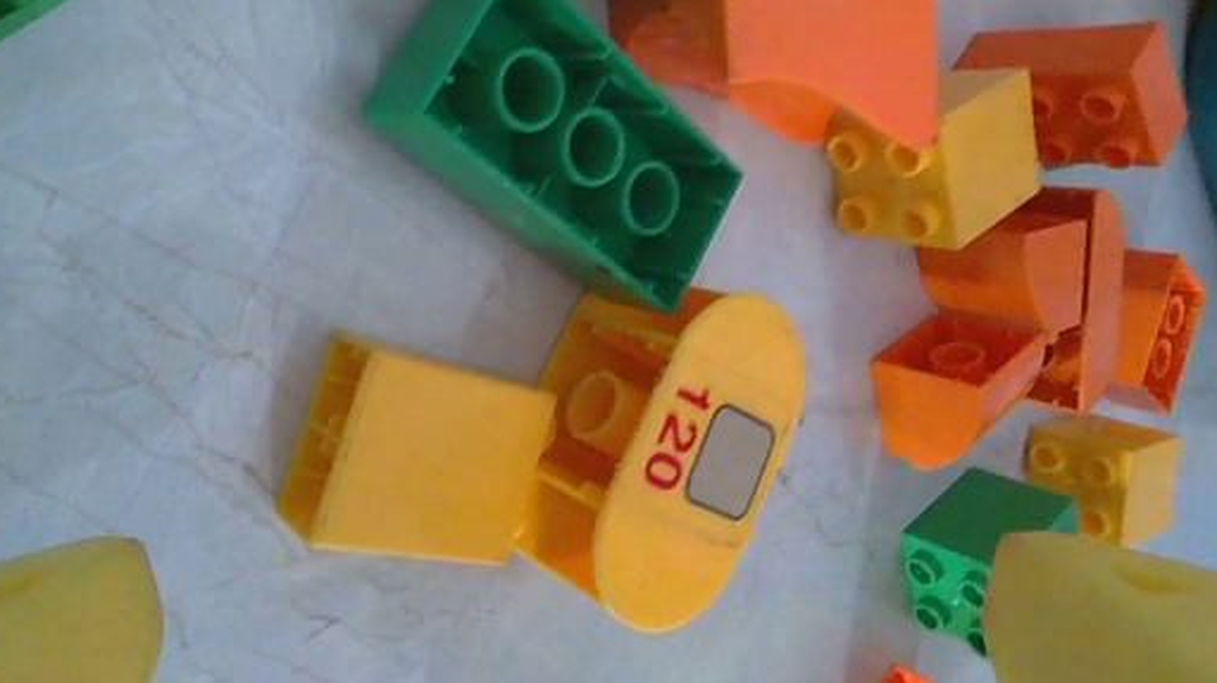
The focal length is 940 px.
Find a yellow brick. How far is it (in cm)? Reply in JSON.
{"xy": [420, 455], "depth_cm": 15.0}
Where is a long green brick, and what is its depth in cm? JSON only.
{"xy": [553, 122], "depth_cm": 15.6}
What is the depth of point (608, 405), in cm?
17.0
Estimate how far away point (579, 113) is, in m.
0.15
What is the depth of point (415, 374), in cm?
14.9
